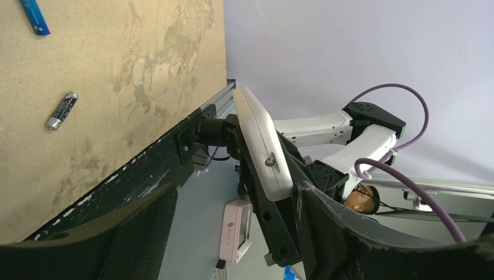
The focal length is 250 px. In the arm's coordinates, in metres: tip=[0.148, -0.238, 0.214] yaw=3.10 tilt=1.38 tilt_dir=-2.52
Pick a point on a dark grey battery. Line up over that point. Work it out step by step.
Dark grey battery: at (64, 108)
Where the gripper would land: (237, 183)
Error right in the image: about 0.066 m, after correcting for the viewing angle (in raw pixels, the point is left of the landing spot)
Error up in the image: about 0.036 m
Image right, in the arm's axes = (cos(yaw), sin(yaw)) = (cos(3.10), sin(3.10)) = (-0.999, 0.042)
Image up, in the arm's axes = (-sin(yaw), cos(yaw)) = (-0.042, -0.999)
Move = error right * image right + error up * image up = 0.066 * (-0.999, 0.042) + 0.036 * (-0.042, -0.999) = (-0.067, -0.033) m
New position = tip + move = (0.148, -0.238) + (-0.067, -0.033) = (0.081, -0.271) m
Distance to move = sqrt((-0.067)^2 + (-0.033)^2) = 0.075 m
Lined up already (within 0.02 m)? 0.075 >= 0.02, so no
